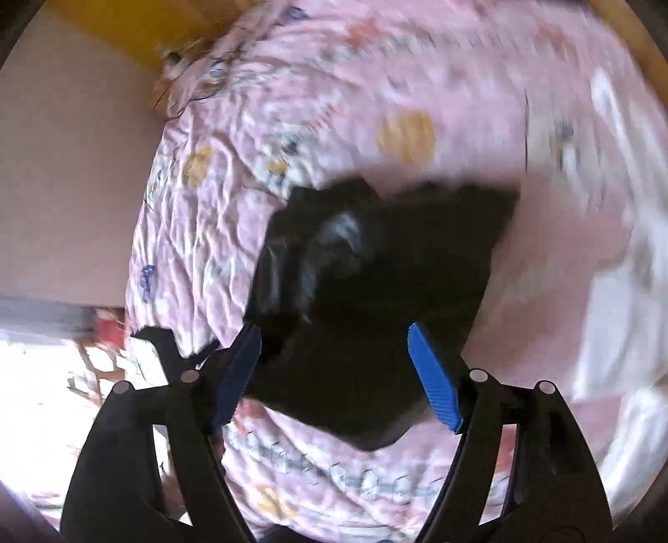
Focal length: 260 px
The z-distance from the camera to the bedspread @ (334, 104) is 48 cm.
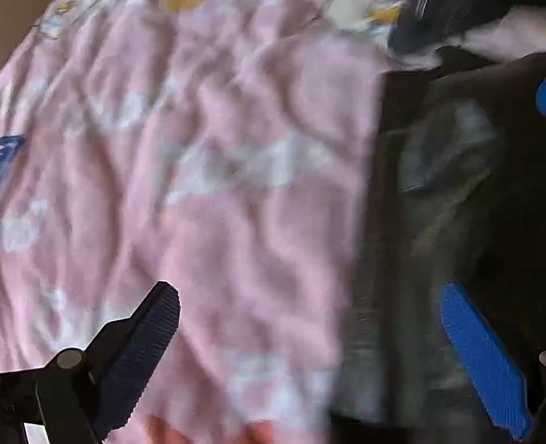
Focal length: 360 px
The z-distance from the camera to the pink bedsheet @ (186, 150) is 31 cm.
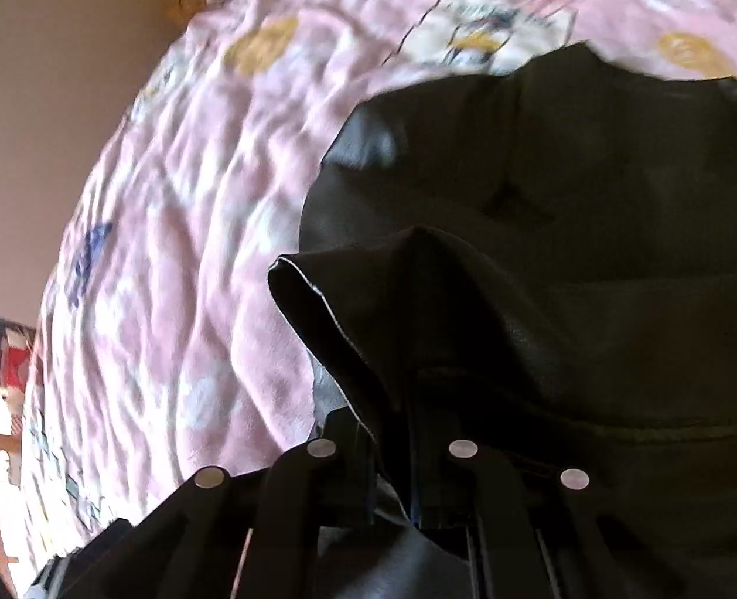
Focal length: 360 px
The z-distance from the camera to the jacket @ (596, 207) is 19 cm.
